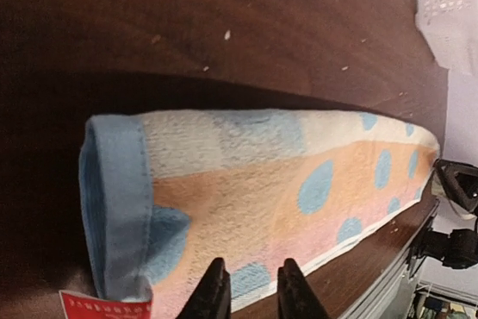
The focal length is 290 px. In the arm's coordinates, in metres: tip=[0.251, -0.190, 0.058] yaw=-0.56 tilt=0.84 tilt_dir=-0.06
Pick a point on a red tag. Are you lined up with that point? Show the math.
Red tag: pixel (80, 306)
Spot straight below the gripper: (197, 238)
Error right in the image ~ -0.056 m
Error up in the image ~ -0.012 m
Image right, in the arm's axes = (cos(yaw), sin(yaw)) = (cos(-0.56), sin(-0.56)) = (0.847, -0.531)
Image up, in the arm's axes = (-sin(yaw), cos(yaw)) = (0.531, 0.847)
Move = error right * image right + error up * image up = -0.056 * (0.847, -0.531) + (-0.012) * (0.531, 0.847) = (-0.054, 0.020) m
Target = tip + move = (0.251, -0.190) + (-0.054, 0.020) = (0.197, -0.170) m
Length of the move = sqrt((-0.054)**2 + 0.020**2) = 0.058 m
Lined up (within 0.02 m)? 0.058 >= 0.02, so no
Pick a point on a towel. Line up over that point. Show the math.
Towel: pixel (185, 189)
Spot straight below the gripper: (197, 238)
Error right in the image ~ -0.010 m
Error up in the image ~ 0.027 m
Image right, in the arm's axes = (cos(yaw), sin(yaw)) = (cos(-0.56), sin(-0.56)) = (0.847, -0.531)
Image up, in the arm's axes = (-sin(yaw), cos(yaw)) = (0.531, 0.847)
Move = error right * image right + error up * image up = -0.010 * (0.847, -0.531) + 0.027 * (0.531, 0.847) = (0.006, 0.028) m
Target = tip + move = (0.251, -0.190) + (0.006, 0.028) = (0.257, -0.162) m
Length of the move = sqrt(0.006**2 + 0.028**2) = 0.029 m
Already lined up (within 0.02 m)? 0.029 >= 0.02, so no
